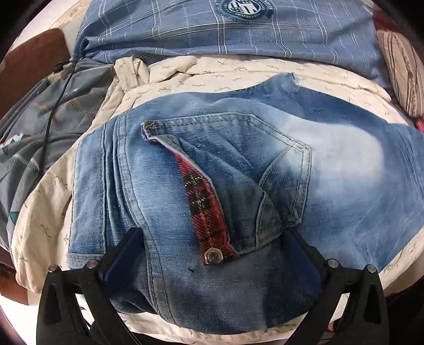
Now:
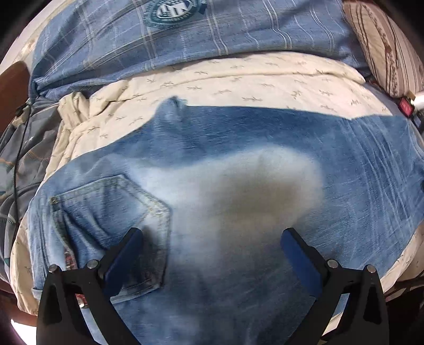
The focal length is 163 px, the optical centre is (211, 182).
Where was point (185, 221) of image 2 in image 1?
[323, 158]
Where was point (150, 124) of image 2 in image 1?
[262, 88]
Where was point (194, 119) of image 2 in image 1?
[303, 94]
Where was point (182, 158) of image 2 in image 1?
[304, 117]
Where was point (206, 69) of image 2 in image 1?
[276, 65]
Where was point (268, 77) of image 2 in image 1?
[327, 83]
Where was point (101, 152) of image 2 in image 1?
[213, 97]
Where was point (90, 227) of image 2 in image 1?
[226, 154]
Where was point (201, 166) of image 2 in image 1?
[322, 125]
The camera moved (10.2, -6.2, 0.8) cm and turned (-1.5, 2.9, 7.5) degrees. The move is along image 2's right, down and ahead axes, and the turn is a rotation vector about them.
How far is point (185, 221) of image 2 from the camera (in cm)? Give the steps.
Same point in image 1: (323, 158)
Lens distortion: too large to triangulate
Depth ≈ 10.8 cm
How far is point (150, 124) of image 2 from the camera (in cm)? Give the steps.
Same point in image 1: (262, 88)
Lens distortion: too large to triangulate
Depth ≈ 15.5 cm
